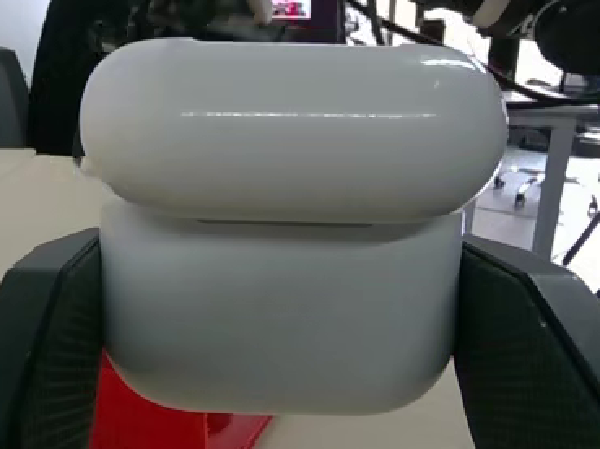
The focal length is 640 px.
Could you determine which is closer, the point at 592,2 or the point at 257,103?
the point at 257,103

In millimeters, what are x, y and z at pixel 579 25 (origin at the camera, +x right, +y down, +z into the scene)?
(145, -104, 345)

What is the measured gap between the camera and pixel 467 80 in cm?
8.2

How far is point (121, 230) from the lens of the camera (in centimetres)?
8.6

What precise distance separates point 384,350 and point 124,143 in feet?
0.142

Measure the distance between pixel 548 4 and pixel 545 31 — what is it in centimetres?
1.5

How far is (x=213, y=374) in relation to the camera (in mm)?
88

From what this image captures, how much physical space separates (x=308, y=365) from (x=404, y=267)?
1.8cm

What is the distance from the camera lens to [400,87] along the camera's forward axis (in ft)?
0.262

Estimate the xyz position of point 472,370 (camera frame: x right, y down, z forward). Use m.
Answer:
(0.024, 0.020, 0.091)

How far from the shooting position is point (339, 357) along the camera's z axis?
87mm

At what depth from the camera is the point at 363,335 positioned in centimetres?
8.6

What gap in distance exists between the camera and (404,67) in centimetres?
8.2

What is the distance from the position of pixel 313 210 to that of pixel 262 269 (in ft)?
0.034

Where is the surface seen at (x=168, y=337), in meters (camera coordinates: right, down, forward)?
(-0.018, 0.015, 0.086)

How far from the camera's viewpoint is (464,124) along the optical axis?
0.080 meters

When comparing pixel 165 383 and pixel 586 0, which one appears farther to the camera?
pixel 586 0

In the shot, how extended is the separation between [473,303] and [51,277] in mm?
57

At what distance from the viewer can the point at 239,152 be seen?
0.077 metres

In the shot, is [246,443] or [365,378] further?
[246,443]
